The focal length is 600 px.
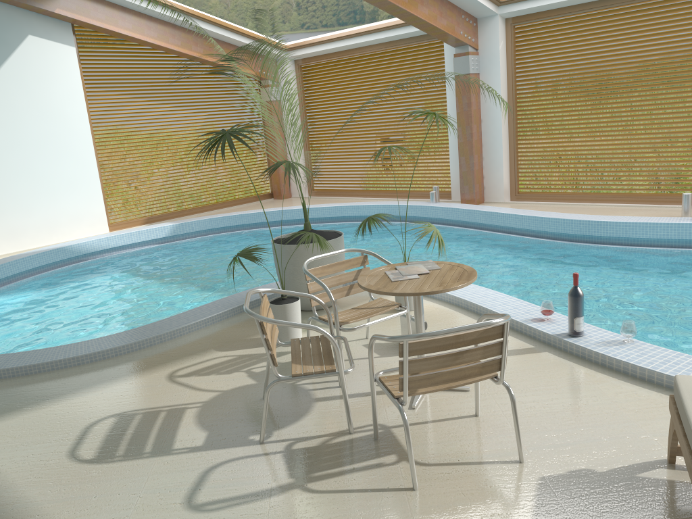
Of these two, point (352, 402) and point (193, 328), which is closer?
point (352, 402)

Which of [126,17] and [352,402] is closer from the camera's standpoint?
[352,402]

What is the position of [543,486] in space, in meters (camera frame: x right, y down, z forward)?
(0.87, 1.00, 2.64)

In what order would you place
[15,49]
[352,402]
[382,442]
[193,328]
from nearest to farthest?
[382,442], [352,402], [193,328], [15,49]

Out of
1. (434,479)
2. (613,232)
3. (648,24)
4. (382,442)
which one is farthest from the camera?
(648,24)

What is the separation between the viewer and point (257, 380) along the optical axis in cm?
403

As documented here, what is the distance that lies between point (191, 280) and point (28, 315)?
77.3 inches

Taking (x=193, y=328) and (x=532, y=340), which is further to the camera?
(x=193, y=328)

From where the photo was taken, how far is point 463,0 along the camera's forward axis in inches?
360

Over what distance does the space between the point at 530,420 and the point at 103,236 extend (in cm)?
885

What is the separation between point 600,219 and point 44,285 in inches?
302

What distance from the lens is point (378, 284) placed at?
11.2 ft

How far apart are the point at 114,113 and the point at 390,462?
33.9 feet

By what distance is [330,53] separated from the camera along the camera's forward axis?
12.4 m

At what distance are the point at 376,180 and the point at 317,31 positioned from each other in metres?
7.49

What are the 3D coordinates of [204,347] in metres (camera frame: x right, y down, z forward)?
(-1.12, 0.70, 4.74)

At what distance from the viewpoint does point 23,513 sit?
280 centimetres

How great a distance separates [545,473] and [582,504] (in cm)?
25

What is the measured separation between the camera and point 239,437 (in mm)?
3309

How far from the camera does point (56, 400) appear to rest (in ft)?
13.2

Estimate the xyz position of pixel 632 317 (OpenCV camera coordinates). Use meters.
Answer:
(2.50, 0.51, 5.23)

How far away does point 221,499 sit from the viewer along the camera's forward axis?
2767 millimetres

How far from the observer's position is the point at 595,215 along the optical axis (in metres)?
8.09
